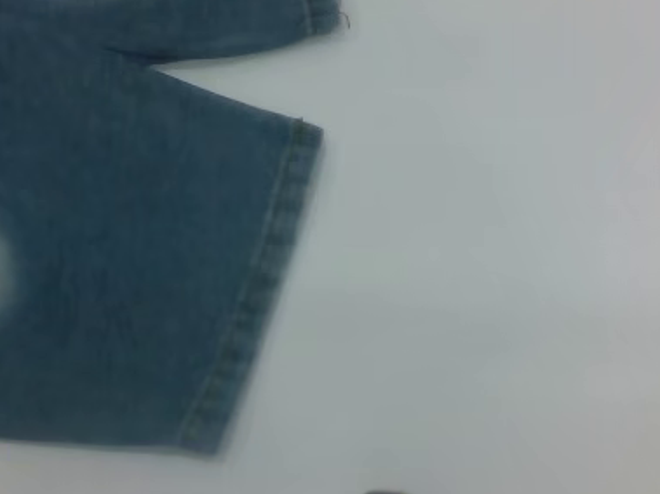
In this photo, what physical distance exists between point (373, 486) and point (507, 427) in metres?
0.06

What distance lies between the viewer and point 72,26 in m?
0.57

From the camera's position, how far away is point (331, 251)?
1.600 feet

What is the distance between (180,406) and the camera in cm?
44.7

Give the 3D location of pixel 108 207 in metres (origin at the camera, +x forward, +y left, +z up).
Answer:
(0.509, 0.107, 0.019)

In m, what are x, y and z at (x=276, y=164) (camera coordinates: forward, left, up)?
(0.517, 0.026, 0.040)

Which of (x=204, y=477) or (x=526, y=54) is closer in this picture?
(x=204, y=477)

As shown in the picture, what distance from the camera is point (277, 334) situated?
46.5 cm

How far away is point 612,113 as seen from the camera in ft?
1.72

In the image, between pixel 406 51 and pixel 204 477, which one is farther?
pixel 406 51

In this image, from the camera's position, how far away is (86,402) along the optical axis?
0.45 m

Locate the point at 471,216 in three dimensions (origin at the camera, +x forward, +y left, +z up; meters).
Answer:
(0.494, -0.065, 0.014)

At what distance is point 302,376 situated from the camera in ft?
1.49

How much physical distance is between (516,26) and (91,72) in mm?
222

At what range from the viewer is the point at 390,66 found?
0.55 meters

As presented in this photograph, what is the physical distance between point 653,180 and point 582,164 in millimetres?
32

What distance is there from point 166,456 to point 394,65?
0.23 m

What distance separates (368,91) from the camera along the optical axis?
0.54 m

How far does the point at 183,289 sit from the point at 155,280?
1.4cm

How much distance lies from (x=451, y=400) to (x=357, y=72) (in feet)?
0.62
